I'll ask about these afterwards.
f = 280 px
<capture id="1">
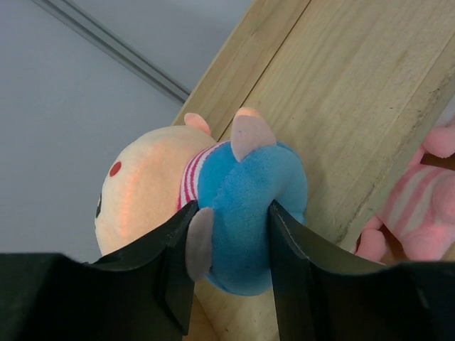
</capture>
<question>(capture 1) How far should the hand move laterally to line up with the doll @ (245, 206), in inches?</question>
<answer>Right by 0.2 inches</answer>
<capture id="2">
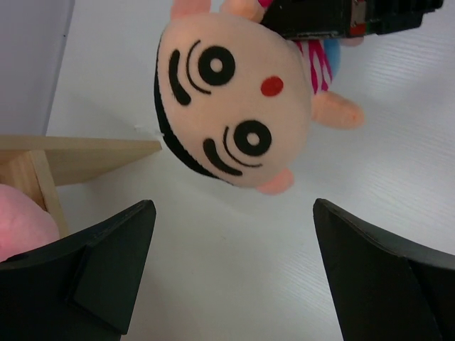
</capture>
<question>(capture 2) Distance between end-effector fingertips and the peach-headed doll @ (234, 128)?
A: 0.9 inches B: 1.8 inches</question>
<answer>B</answer>
